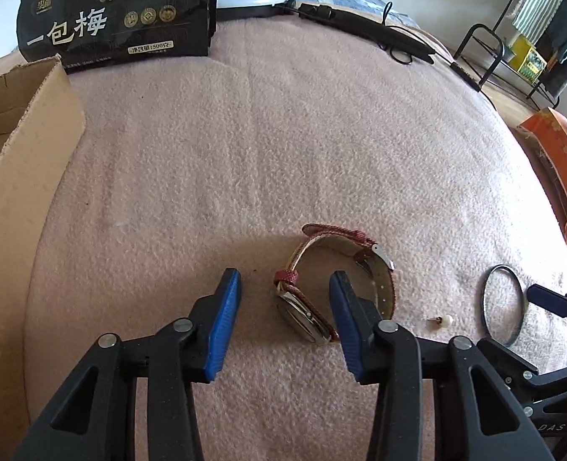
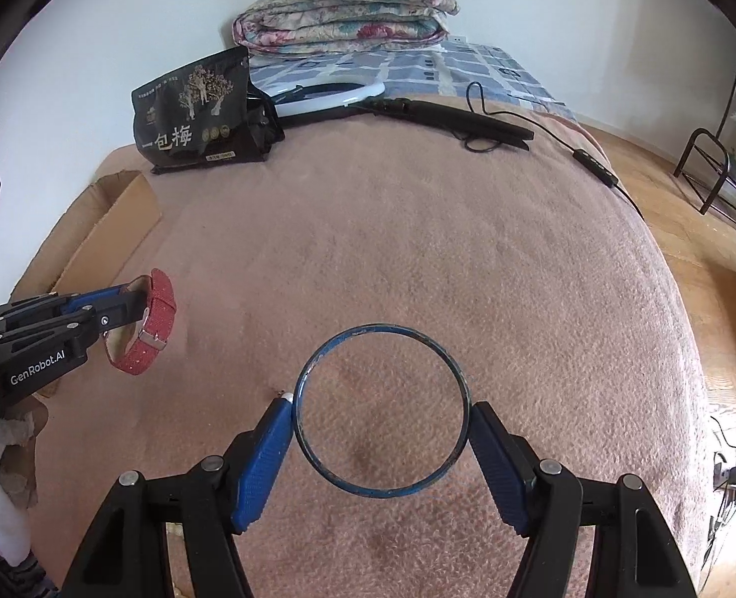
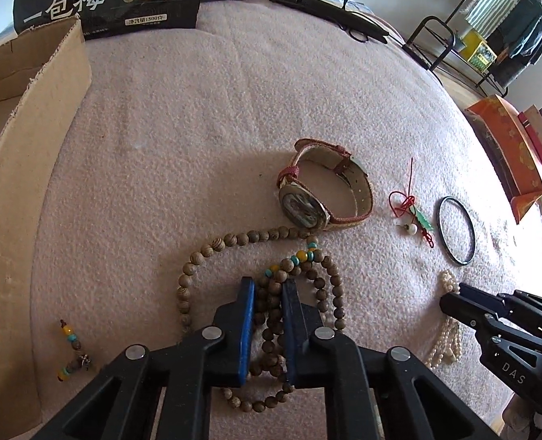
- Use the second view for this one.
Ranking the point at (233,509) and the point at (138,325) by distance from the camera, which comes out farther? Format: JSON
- {"estimate": "point at (138,325)"}
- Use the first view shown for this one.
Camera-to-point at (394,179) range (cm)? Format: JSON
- {"estimate_cm": 17.0}
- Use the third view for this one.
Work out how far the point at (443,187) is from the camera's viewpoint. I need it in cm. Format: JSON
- {"estimate_cm": 20.8}
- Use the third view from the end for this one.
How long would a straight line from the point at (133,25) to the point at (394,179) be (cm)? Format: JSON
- {"estimate_cm": 26.6}
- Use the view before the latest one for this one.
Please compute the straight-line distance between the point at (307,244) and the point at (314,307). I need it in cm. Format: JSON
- {"estimate_cm": 6.1}
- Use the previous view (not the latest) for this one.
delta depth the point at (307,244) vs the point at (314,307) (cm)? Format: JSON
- {"estimate_cm": 3.5}
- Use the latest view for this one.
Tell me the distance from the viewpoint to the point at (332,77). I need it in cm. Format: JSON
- {"estimate_cm": 21.8}
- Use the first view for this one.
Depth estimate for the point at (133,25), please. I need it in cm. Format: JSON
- {"estimate_cm": 15.1}
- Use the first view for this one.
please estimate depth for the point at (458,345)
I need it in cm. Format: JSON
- {"estimate_cm": 6.5}
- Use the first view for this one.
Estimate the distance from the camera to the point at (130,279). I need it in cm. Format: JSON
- {"estimate_cm": 11.4}
